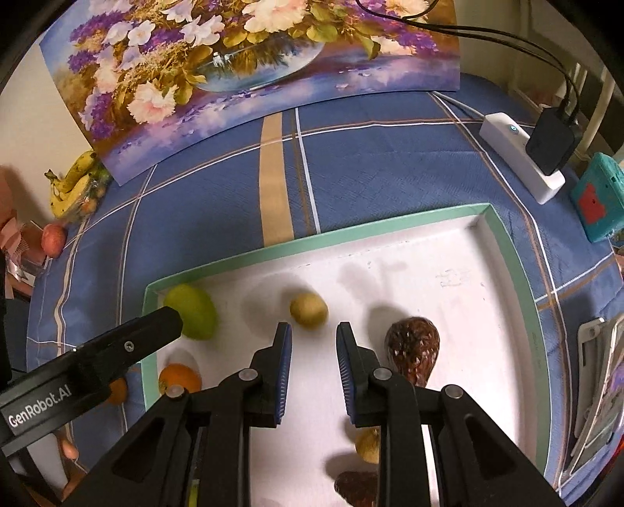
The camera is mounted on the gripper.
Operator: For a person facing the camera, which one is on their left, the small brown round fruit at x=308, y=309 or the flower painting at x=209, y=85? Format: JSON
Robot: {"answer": "the small brown round fruit"}
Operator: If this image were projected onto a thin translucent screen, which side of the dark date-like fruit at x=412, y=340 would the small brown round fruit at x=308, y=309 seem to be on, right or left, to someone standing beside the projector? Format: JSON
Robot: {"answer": "left"}
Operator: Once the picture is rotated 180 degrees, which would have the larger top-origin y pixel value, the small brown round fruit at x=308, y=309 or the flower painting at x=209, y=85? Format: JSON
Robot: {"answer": "the flower painting"}
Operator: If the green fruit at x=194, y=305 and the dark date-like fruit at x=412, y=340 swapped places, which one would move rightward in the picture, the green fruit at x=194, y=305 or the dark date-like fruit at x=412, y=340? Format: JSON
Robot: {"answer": "the green fruit"}
